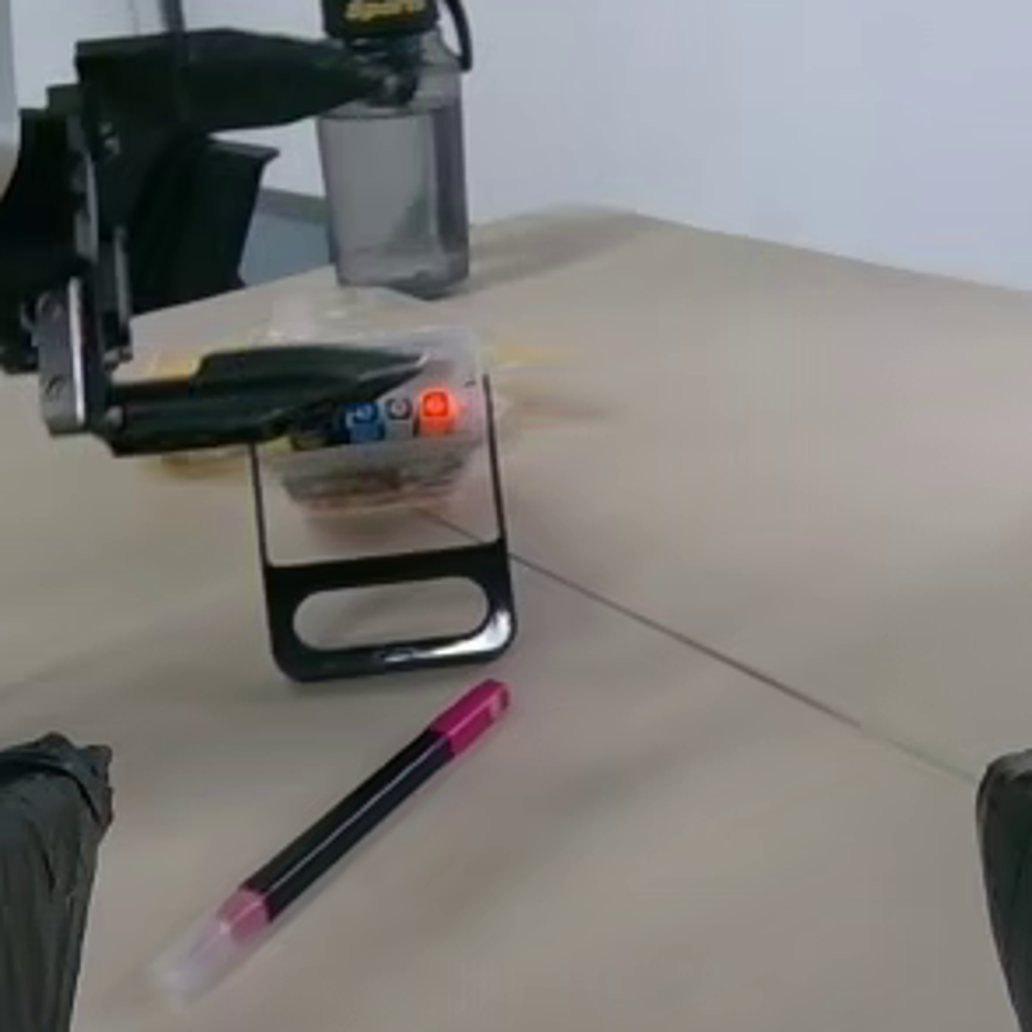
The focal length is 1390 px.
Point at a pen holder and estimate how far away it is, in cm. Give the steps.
Pixel: (386, 561)
Edge pixels: (368, 404), (397, 669)
Apparent span = sqrt((397 - 368)^2 + (669 - 404)^2) = 267 px
Actual span: about 8.0 cm
Distance = focal length * actual span / apparent span = 1390 * 8.0 / 267 = 41.6 cm
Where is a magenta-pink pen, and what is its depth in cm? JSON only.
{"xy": [292, 872], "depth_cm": 34.0}
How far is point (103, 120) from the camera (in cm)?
29.6
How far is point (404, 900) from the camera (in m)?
0.339
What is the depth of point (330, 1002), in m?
0.311
